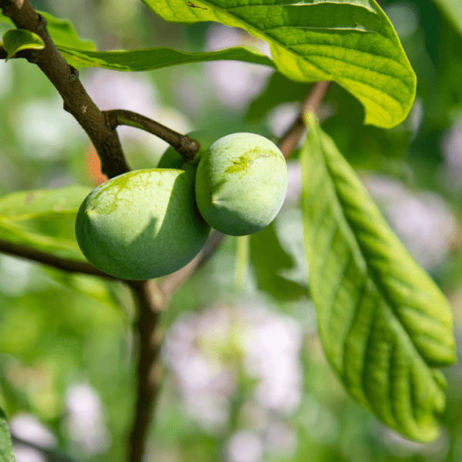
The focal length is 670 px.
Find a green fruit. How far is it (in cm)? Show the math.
Pixel: (142, 224)
Edge pixels: (77, 241), (197, 210)
Span in pixels = √((197 − 77)² + (241 − 210)²) = 124 px
Physical span ≈ 5.1 cm
Depth = focal length × physical span ÷ span in pixels = 670 × 5.1 ÷ 124 = 27.6 cm
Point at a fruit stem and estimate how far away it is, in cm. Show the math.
Pixel: (155, 129)
Edge pixels: (104, 111), (198, 150)
Span in pixels = √((198 − 104)² + (150 − 111)²) = 102 px
Physical span ≈ 4.4 cm
Depth = focal length × physical span ÷ span in pixels = 670 × 4.4 ÷ 102 = 28.9 cm
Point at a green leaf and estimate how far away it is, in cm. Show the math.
Pixel: (373, 299)
Edge pixels: (311, 124), (429, 440)
Span in pixels = √((429 − 311)² + (440 − 124)²) = 337 px
Physical span ≈ 19.0 cm
Depth = focal length × physical span ÷ span in pixels = 670 × 19.0 ÷ 337 = 37.8 cm
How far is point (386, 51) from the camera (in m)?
0.298
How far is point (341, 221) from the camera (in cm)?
37.7
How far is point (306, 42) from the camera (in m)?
0.302
